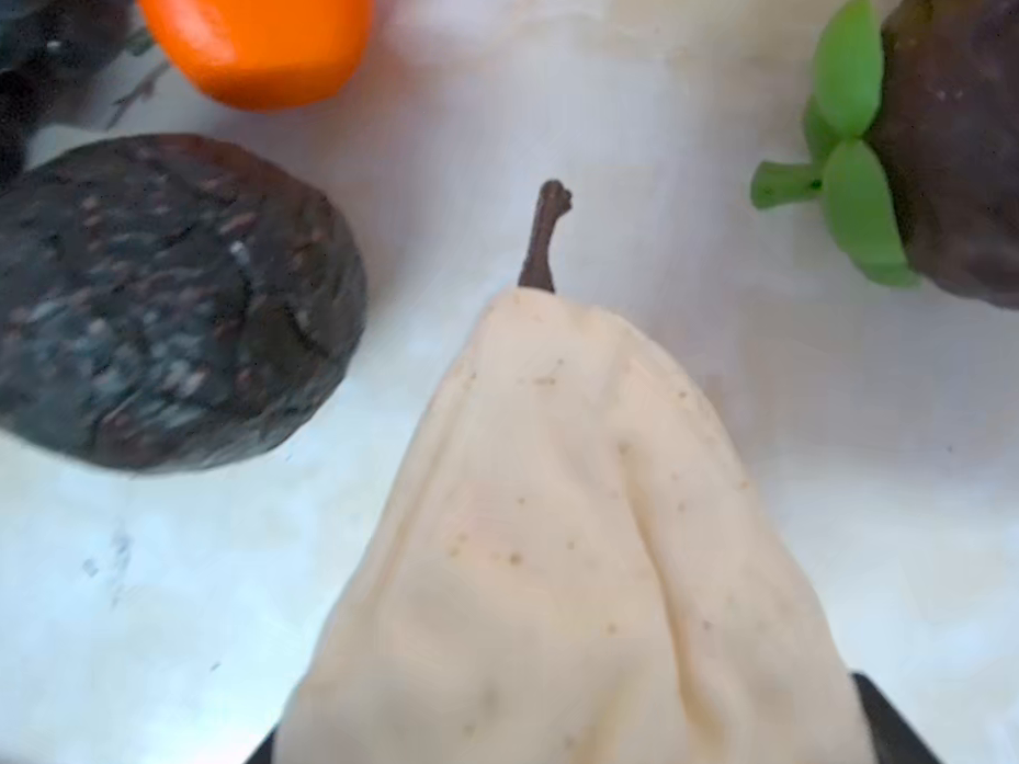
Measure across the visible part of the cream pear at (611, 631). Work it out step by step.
True size ≈ 5.0 cm
Edge pixels: (321, 631), (829, 631)
Size in the image = 829 - 321 = 508 px
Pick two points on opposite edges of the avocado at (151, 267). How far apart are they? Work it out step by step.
True size ≈ 5.0 cm
Edge pixels: (151, 134), (151, 472)
Size in the image = 472 - 134 = 338 px
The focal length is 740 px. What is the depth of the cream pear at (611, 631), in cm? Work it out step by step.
Depth = focal length · true size / size in the image = 740 · 5.0 / 508 = 7.3 cm
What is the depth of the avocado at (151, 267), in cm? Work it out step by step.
Depth = focal length · true size / size in the image = 740 · 5.0 / 338 = 10.9 cm
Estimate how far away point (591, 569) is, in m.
0.072
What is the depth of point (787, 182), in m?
0.138
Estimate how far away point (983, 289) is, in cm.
12.0
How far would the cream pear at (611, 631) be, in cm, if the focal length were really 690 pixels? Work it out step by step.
Depth = focal length · true size / size in the image = 690 · 5.0 / 508 = 6.8 cm
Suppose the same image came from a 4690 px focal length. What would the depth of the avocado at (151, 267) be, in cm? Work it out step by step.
Depth = focal length · true size / size in the image = 4690 · 5.0 / 338 = 69.4 cm
